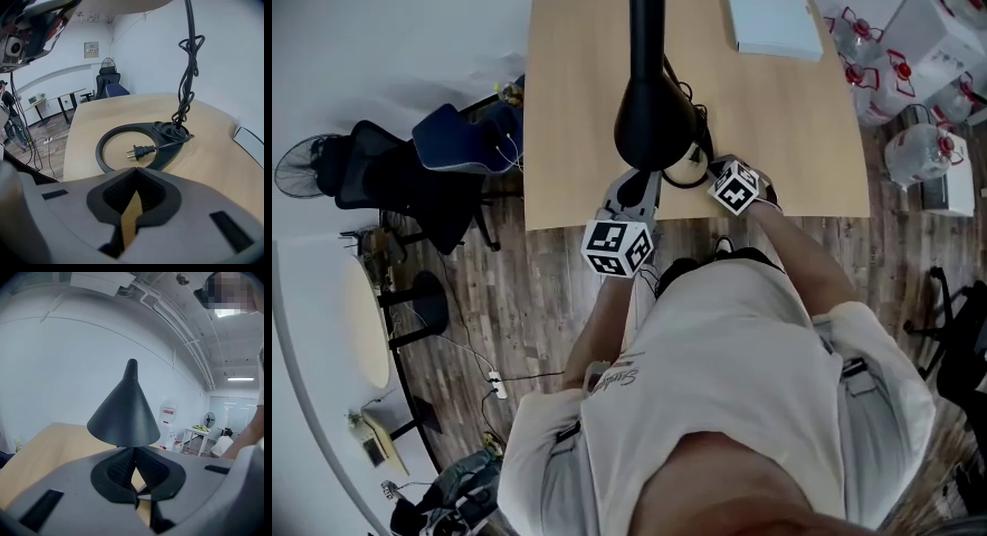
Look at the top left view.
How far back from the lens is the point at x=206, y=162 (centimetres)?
Somewhere near 12.3 cm.
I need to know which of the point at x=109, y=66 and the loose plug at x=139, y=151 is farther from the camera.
The point at x=109, y=66 is more distant.
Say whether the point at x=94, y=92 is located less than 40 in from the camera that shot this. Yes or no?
No
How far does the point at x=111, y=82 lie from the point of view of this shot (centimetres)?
About 121.7 cm from the camera.
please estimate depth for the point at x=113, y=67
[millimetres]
Roughly 1207 mm.
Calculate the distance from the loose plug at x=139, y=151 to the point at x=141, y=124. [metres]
Around 0.092 m, point to point.
